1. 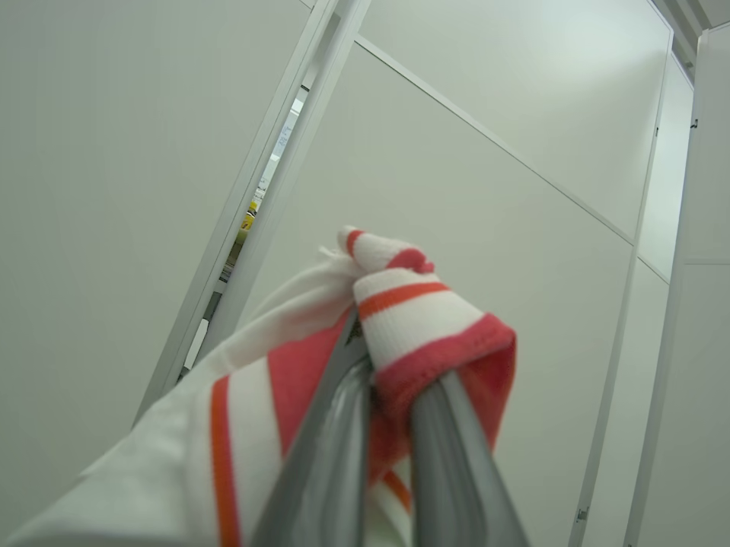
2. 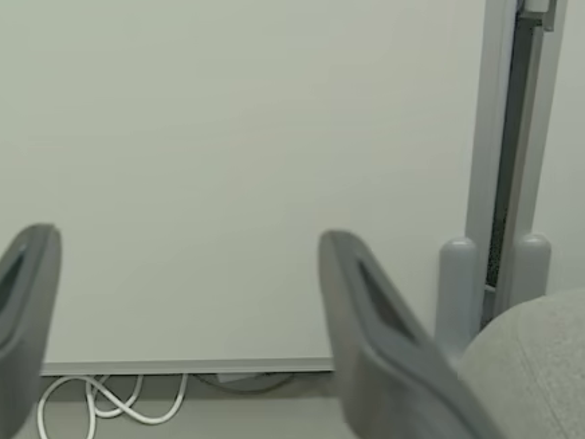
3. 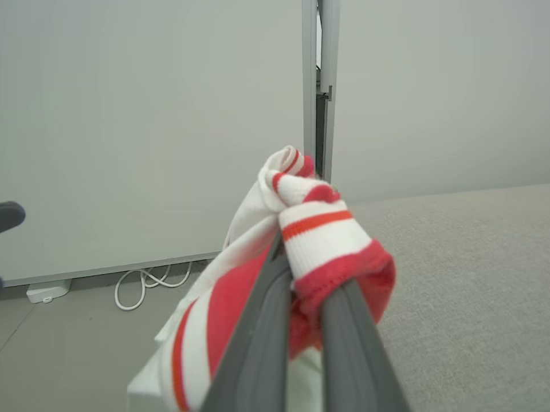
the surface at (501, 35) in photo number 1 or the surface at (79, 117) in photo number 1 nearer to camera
The surface at (79, 117) in photo number 1.
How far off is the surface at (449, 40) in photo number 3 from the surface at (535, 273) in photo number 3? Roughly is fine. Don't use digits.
Fifty-nine centimetres.
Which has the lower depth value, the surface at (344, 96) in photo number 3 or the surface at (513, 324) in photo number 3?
The surface at (513, 324) in photo number 3.
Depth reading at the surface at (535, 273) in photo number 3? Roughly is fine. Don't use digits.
Twenty-six centimetres.
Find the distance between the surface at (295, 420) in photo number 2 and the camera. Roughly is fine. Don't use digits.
Eighty-six centimetres.
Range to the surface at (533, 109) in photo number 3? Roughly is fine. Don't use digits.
Seventy-two centimetres.
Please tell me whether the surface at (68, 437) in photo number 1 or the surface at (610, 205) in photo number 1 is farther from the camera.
The surface at (610, 205) in photo number 1.
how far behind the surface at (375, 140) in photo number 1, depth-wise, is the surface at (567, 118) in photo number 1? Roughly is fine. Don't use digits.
Twenty centimetres.
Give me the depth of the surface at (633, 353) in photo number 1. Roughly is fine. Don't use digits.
Ninety-nine centimetres.
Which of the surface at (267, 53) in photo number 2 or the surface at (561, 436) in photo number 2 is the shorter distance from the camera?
The surface at (561, 436) in photo number 2.
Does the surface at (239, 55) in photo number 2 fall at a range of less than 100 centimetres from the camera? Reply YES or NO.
YES.
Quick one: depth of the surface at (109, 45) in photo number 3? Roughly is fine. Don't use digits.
Fifty-five centimetres.
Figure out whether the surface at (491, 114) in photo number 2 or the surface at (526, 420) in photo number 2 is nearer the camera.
The surface at (526, 420) in photo number 2.
